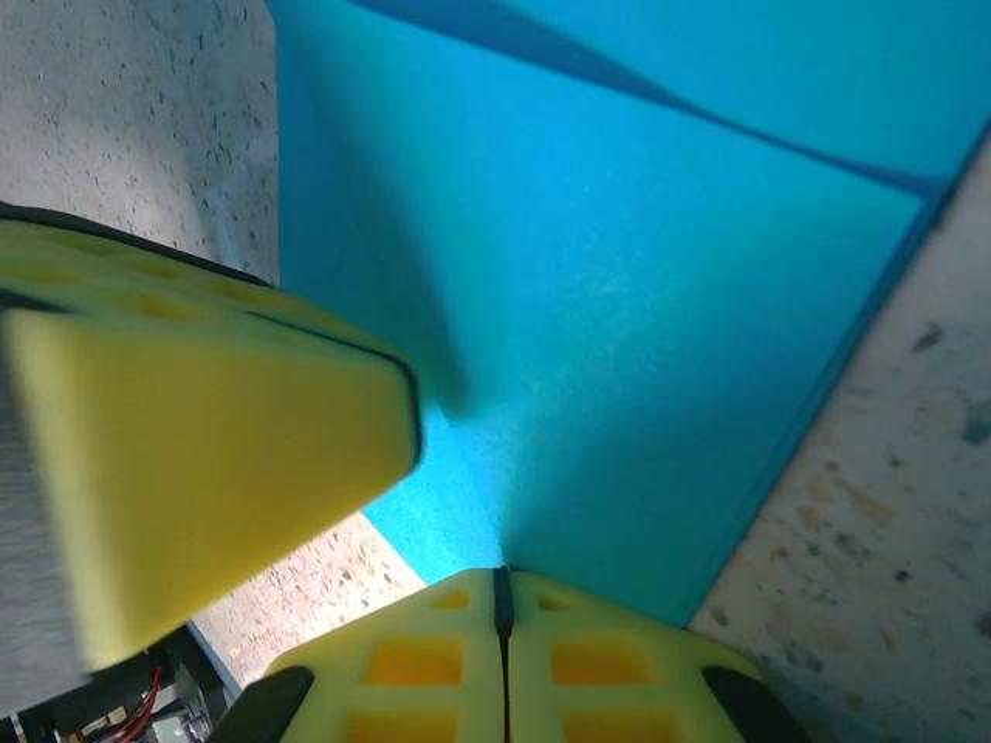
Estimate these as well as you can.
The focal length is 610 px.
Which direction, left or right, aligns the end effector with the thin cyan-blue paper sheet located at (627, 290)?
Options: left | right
right
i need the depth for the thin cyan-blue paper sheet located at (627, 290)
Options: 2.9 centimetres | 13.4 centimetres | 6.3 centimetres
6.3 centimetres
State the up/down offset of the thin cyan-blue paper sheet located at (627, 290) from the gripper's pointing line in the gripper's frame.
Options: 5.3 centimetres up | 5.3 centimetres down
5.3 centimetres up
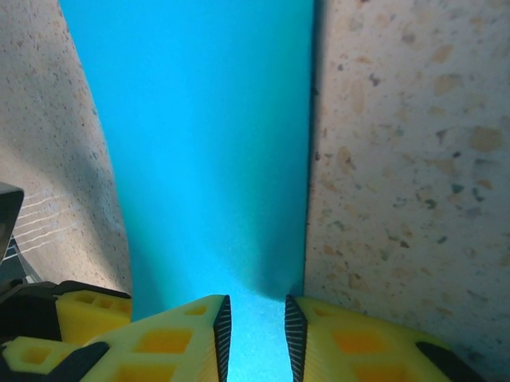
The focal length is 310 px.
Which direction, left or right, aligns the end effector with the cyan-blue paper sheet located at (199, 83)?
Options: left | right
left
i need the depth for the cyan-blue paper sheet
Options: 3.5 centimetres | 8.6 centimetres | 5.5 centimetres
8.6 centimetres
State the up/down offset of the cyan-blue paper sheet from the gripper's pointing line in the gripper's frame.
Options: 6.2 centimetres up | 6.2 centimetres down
6.2 centimetres up
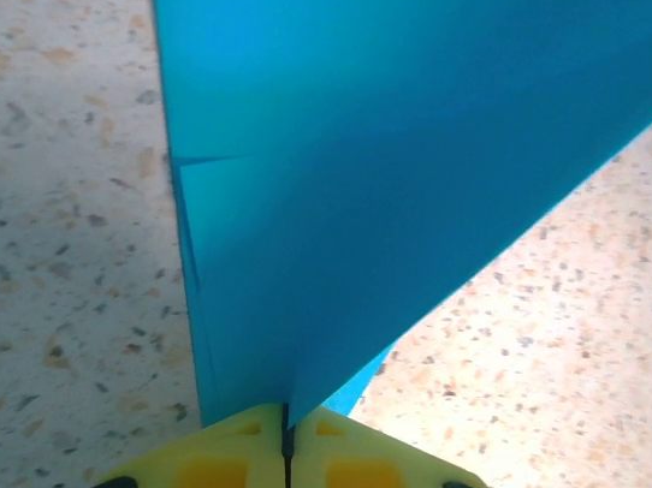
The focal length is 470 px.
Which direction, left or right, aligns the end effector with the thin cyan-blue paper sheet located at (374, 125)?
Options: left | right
right
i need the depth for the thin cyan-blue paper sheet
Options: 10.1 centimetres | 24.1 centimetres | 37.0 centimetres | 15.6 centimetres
10.1 centimetres
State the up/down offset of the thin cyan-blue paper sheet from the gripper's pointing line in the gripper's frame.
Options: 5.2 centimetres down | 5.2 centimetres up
5.2 centimetres up
